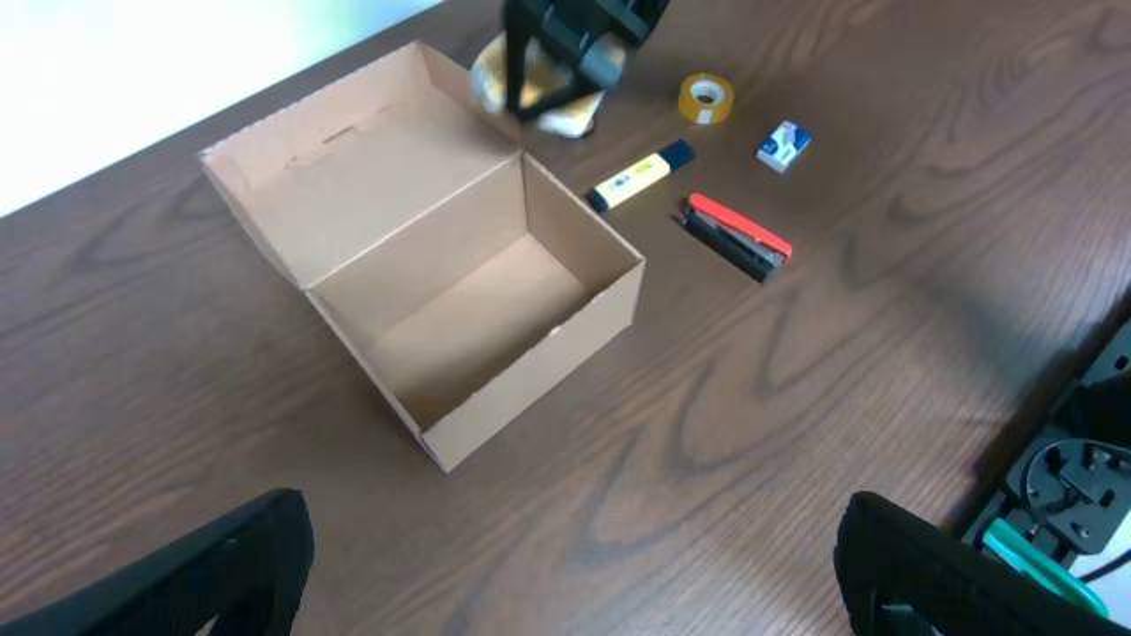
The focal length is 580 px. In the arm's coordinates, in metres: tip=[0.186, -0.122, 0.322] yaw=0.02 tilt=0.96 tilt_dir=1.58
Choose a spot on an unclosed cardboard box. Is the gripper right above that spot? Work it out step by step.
Unclosed cardboard box: pixel (465, 274)
Spot straight below the gripper: (558, 605)
Error right in the picture ≈ -0.087 m
Error up in the picture ≈ 0.260 m
Picture right, in the arm's axes = (cos(yaw), sin(yaw)) = (cos(0.02), sin(0.02)) = (1.000, 0.020)
Picture up, in the arm's axes = (-sin(yaw), cos(yaw)) = (-0.020, 1.000)
Move = error right · picture right + error up · picture up = -0.087 · (1.000, 0.020) + 0.260 · (-0.020, 1.000) = (-0.092, 0.258) m
Target = tip + move = (0.186, -0.122) + (-0.092, 0.258) = (0.094, 0.136) m
Distance to move = √((-0.092)² + 0.258²) = 0.274 m
Lined up (within 0.02 m)? 0.274 ≥ 0.02, so no
